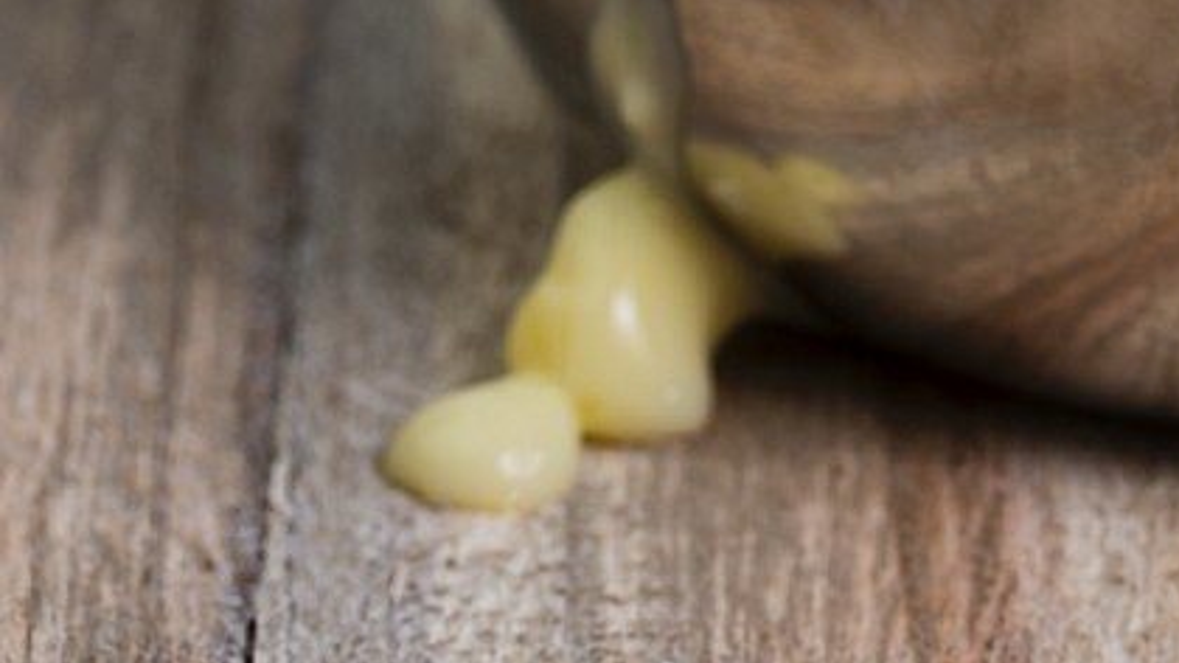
The yellow pudding blob @ <633, 310> measures 0.022 meters across.
